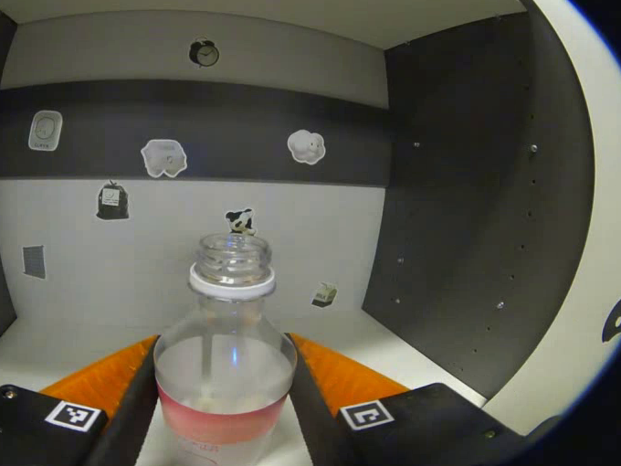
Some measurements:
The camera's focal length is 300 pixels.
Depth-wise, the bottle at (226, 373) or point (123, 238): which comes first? bottle at (226, 373)
